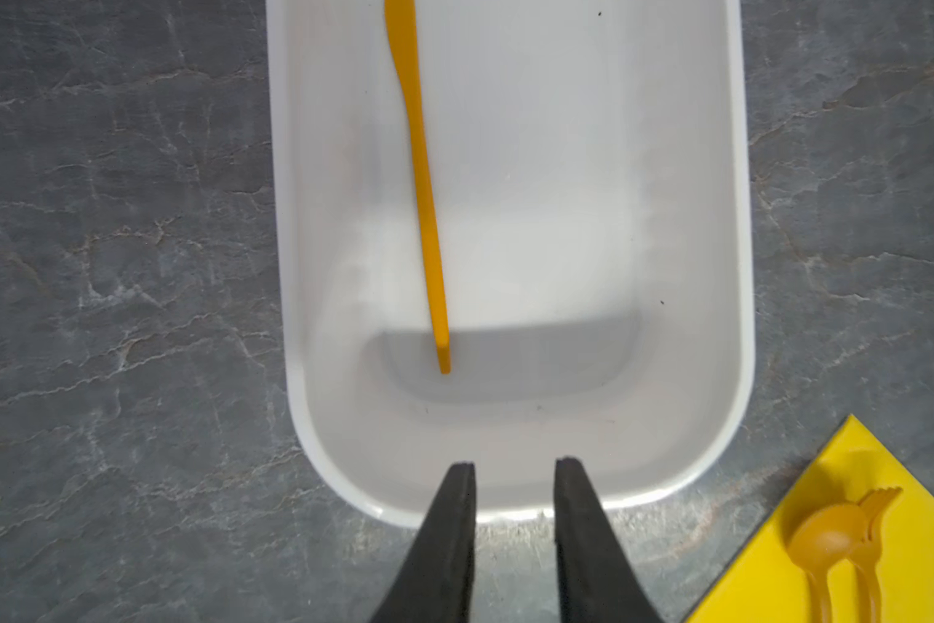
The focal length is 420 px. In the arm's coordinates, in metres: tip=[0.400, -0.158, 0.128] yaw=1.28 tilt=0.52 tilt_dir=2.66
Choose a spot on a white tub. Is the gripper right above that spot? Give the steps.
White tub: at (733, 207)
Spot straight below the gripper: (478, 371)
Offset right in the image ≈ 0.089 m
Offset up in the image ≈ 0.068 m
Image right, in the arm's axes = (cos(yaw), sin(yaw)) = (cos(1.28), sin(1.28)) = (0.287, 0.958)
Image up, in the arm's axes = (-sin(yaw), cos(yaw)) = (-0.958, 0.287)
Move = offset right × image right + offset up × image up = 0.089 × (0.287, 0.958) + 0.068 × (-0.958, 0.287) = (-0.040, 0.105) m
Target = tip + move = (0.400, -0.158) + (-0.040, 0.105) = (0.360, -0.053) m
Distance to move = √((-0.040)² + 0.105²) = 0.112 m
Lined up (within 0.02 m)? 0.112 ≥ 0.02, so no
